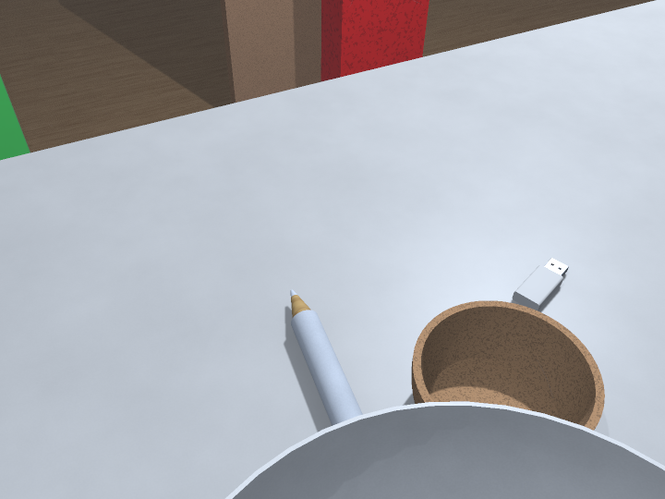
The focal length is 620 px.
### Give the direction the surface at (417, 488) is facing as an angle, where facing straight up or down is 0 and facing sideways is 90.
62°

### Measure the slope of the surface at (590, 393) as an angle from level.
87°

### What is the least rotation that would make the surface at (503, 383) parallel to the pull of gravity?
90°

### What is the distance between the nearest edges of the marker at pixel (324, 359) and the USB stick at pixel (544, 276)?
0.118 m

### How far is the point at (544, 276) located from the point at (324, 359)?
0.152 m

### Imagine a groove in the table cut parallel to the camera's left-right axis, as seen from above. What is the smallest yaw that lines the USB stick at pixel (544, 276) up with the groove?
48°

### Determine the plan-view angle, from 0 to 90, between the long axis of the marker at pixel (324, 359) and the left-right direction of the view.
70°

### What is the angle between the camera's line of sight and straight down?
46°

